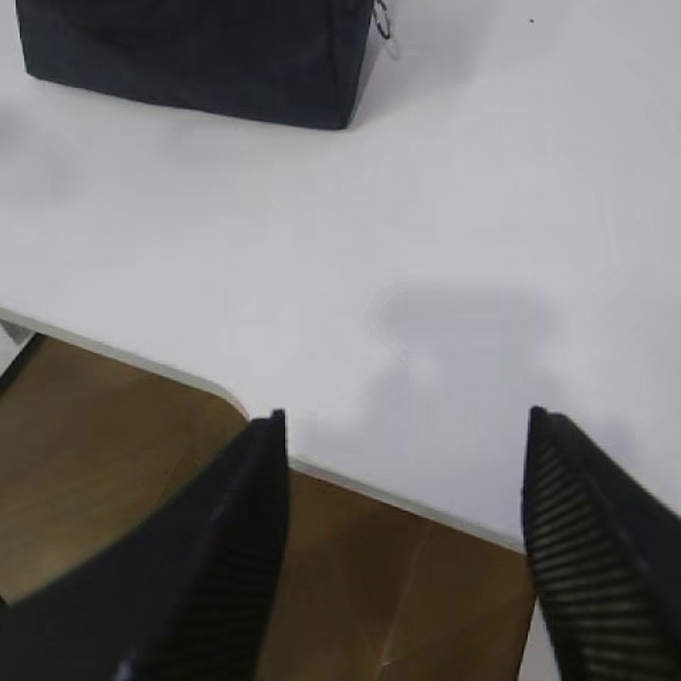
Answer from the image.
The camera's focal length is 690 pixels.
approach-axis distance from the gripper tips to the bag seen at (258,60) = 385 mm.
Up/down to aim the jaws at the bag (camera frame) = Up.
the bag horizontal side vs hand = Left.
